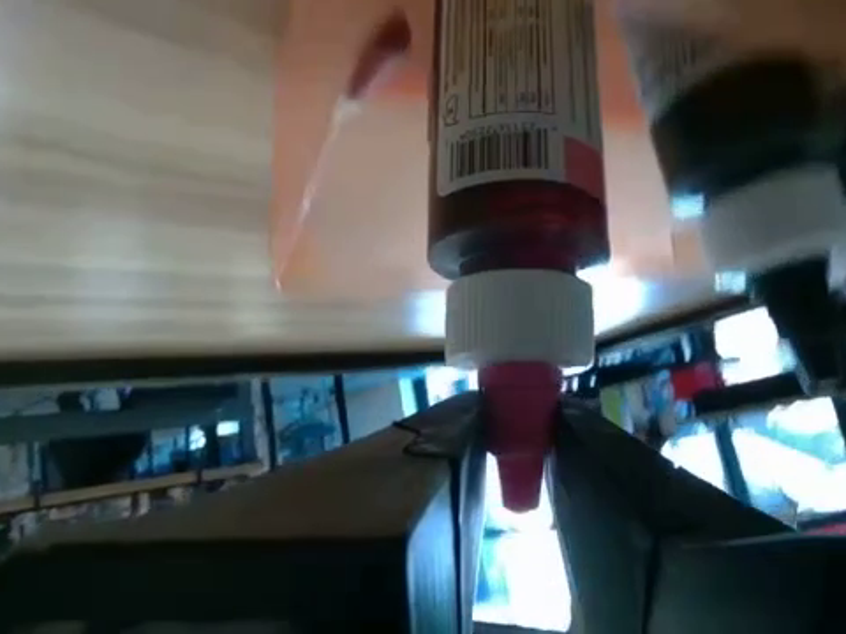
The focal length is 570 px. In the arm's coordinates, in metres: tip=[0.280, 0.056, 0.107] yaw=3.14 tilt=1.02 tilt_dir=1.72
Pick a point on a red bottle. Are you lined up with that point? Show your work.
Red bottle: at (515, 159)
Going straight down, the gripper lands: above the image
Offset right in the image ≈ 0.007 m
Offset up in the image ≈ 0.018 m, ignoring height (the point only appears below the landing spot because of the viewpoint)
Image right, in the arm's axes = (cos(yaw), sin(yaw)) = (cos(3.14), sin(3.14)) = (-1.000, 0.002)
Image up, in the arm's axes = (-sin(yaw), cos(yaw)) = (-0.002, -1.000)
Move = offset right · image right + offset up · image up = 0.007 · (-1.000, 0.002) + 0.018 · (-0.002, -1.000) = (-0.007, -0.018) m
Goal = tip + move = (0.280, 0.056) + (-0.007, -0.018) = (0.273, 0.038) m
Length of the move = √((-0.007)² + (-0.018)²) = 0.019 m
Lined up (within 0.02 m)? 0.019 < 0.02, so yes
